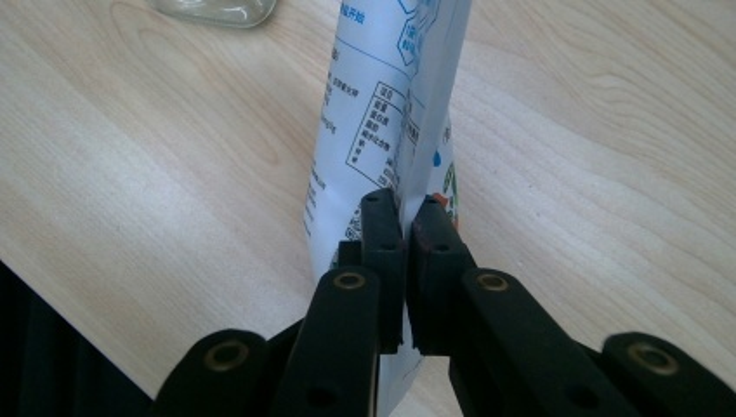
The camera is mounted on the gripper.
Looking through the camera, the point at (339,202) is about 12.1 centimeters away.
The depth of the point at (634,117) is 20.5 centimeters.
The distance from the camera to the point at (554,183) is 20.3 centimeters.
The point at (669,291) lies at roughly 20.1 centimeters from the camera.
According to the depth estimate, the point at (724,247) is 20.3 centimeters from the camera.
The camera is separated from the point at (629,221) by 20.2 centimeters.
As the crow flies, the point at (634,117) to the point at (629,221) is 5.7 centimeters.
